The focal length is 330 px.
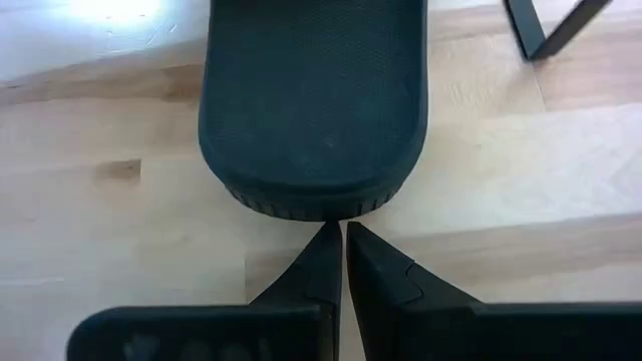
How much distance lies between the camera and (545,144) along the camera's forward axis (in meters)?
0.131

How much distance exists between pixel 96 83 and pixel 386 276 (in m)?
0.161

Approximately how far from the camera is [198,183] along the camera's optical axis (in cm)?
13.7

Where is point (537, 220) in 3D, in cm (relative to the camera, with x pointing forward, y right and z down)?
(12.4, 8.3, 1.5)

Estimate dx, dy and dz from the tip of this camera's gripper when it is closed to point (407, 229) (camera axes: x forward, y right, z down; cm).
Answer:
(1.7, 2.3, 0.0)

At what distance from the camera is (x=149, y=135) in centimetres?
14.4

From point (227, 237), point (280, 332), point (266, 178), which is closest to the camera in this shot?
point (280, 332)

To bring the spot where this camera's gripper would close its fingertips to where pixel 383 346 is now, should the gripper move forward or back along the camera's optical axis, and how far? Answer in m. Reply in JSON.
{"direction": "back", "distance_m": 0.041}

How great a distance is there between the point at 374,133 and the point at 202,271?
0.085 meters

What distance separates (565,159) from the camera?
0.129m

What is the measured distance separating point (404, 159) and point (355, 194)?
0.74 inches

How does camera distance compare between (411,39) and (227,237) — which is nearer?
(411,39)

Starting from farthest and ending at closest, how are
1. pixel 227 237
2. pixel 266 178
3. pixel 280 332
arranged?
pixel 227 237 → pixel 266 178 → pixel 280 332

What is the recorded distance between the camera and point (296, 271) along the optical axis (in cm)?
7.1

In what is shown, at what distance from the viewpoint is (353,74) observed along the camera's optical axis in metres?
0.107

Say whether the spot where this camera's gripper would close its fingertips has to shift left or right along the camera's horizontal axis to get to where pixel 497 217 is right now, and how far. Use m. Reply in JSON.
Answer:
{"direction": "right", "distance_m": 0.058}

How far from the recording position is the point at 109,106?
149 millimetres

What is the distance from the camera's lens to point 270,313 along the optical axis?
0.034 m

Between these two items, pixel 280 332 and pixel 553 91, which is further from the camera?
pixel 553 91

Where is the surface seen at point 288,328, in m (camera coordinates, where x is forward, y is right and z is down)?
(0.034, -0.003, 0.015)

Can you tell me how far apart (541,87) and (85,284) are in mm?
205

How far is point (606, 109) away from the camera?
133 mm

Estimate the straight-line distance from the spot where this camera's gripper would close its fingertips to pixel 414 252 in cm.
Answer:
3.1

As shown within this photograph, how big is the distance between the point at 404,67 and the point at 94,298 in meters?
0.145

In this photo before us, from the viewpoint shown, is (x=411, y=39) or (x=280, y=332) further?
(x=411, y=39)

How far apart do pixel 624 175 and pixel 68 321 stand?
0.224 meters

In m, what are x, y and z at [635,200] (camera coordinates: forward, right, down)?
(0.123, 0.120, 0.007)
